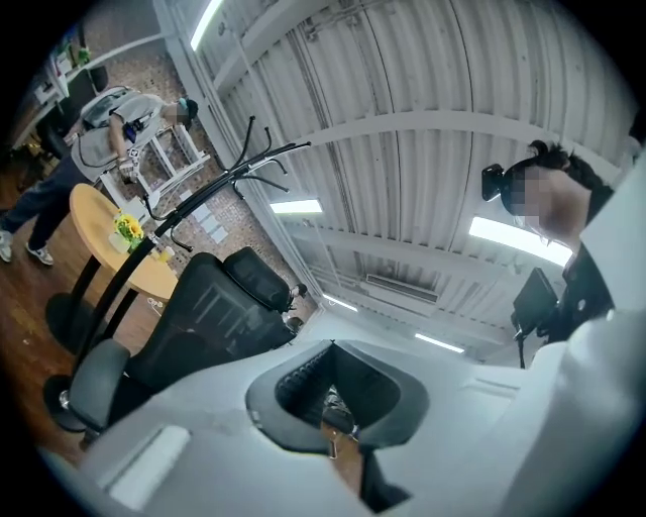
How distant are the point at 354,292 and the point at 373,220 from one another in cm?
193.6

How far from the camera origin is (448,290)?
2264 mm

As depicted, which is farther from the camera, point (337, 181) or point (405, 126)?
point (337, 181)

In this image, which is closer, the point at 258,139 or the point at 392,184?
the point at 392,184

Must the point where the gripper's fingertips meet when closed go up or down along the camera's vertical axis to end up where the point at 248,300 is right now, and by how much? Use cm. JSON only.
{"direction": "down", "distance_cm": 11.6}

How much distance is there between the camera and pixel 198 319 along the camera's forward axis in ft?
1.377

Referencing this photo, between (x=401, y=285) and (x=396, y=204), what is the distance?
145.9cm

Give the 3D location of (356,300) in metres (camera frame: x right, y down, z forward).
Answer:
(0.794, 1.061, 3.967)

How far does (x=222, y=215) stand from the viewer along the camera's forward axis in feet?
8.079

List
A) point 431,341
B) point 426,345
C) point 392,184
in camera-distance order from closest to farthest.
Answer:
point 392,184 < point 431,341 < point 426,345

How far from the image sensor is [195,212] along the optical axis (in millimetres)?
2058

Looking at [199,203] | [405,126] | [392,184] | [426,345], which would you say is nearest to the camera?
[199,203]

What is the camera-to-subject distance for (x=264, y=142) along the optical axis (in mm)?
1956

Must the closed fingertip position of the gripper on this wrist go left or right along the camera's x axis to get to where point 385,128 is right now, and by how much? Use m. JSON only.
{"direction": "right", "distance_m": 0.518}

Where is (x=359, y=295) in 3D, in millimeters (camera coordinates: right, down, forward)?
(788, 833, 3578)

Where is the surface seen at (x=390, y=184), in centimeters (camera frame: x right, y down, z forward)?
(77.1, -94.0, 167.8)

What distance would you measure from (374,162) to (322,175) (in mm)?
835

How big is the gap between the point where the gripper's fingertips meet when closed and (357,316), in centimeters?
452.9

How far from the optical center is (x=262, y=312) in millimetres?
642

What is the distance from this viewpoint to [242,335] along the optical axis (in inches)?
21.55

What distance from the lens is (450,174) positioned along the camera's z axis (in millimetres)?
1185

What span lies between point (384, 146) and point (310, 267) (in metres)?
3.173

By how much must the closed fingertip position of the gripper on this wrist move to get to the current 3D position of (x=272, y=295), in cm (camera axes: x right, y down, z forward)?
(-26.3, 10.7, 56.5)

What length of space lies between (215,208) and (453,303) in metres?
4.789

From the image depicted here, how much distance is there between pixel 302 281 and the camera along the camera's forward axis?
4.223 meters

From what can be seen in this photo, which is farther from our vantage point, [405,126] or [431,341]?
[431,341]

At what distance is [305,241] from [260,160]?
2.859 metres
